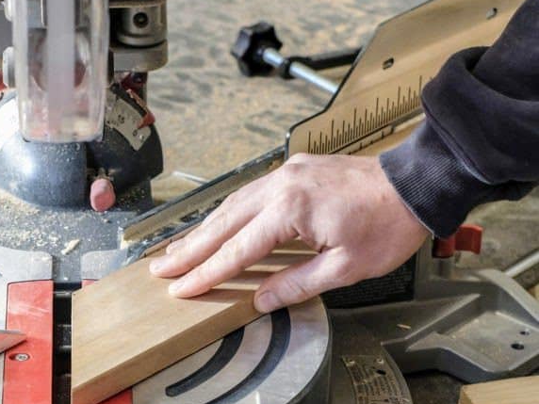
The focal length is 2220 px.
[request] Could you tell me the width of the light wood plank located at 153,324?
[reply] Probably around 0.07m.
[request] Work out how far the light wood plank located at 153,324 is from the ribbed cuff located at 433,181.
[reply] They're about 0.21m apart.
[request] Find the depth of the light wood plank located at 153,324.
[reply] Its depth is about 1.47m.
